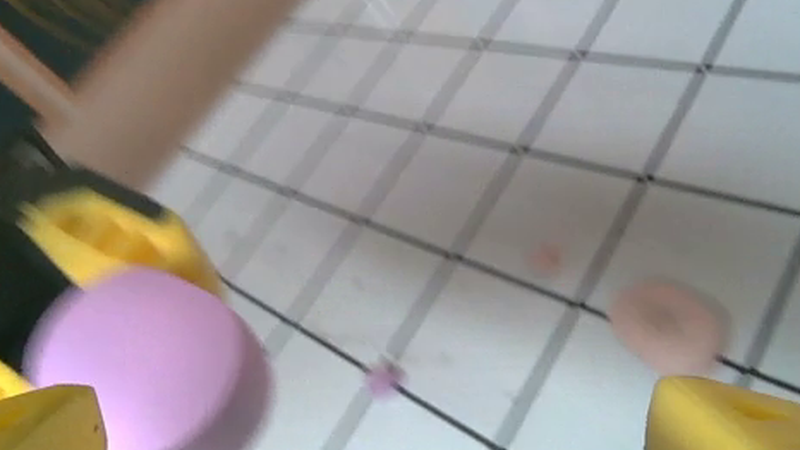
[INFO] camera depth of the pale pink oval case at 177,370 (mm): 143
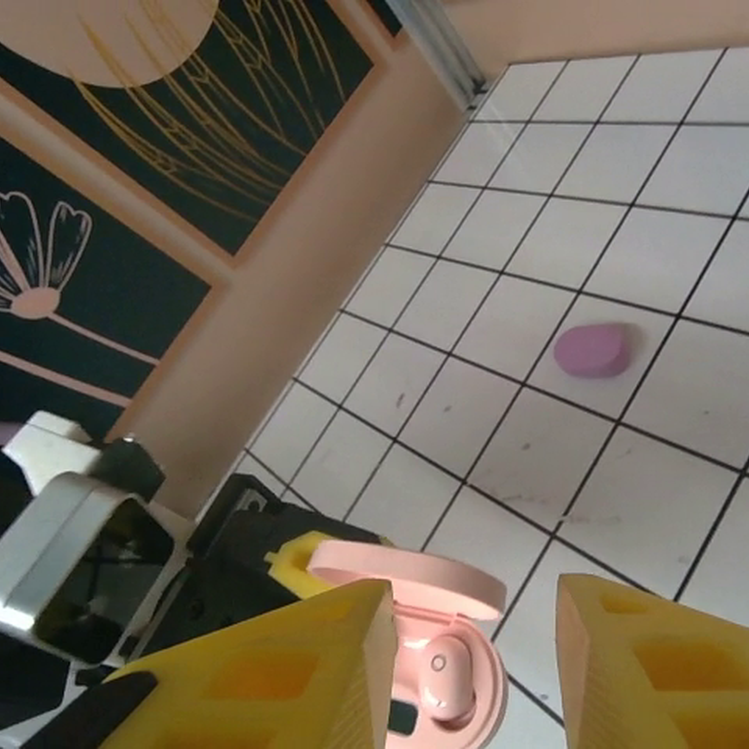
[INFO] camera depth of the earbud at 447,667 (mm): 171
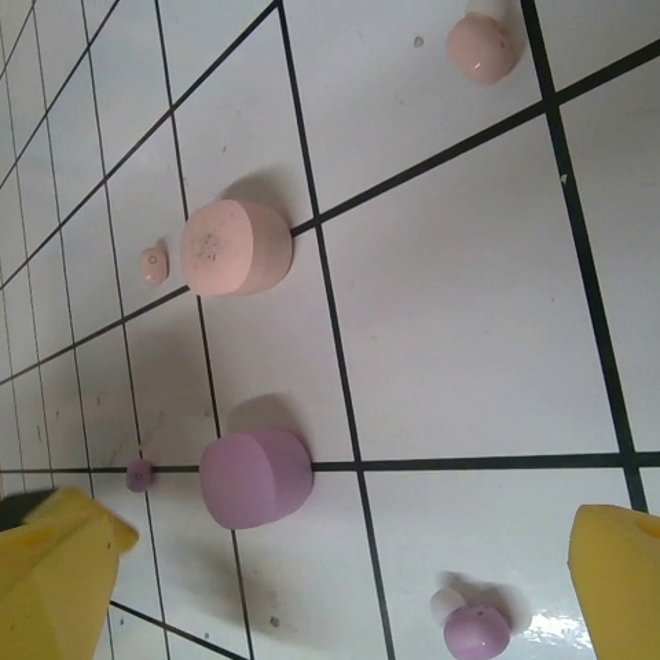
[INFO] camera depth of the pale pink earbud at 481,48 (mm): 154
